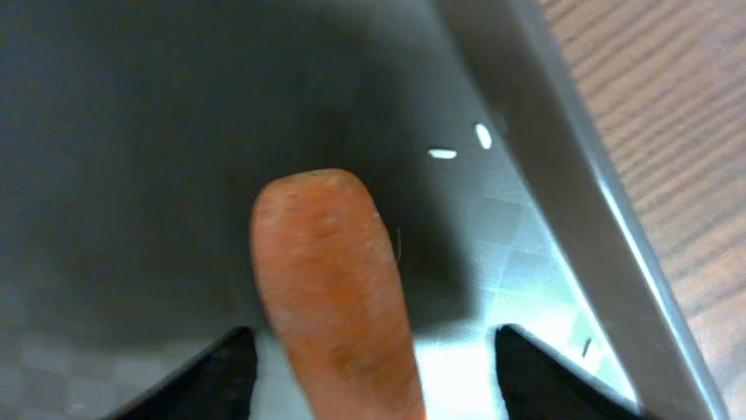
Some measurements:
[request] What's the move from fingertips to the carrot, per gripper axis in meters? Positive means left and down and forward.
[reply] +0.010, -0.029, -0.006
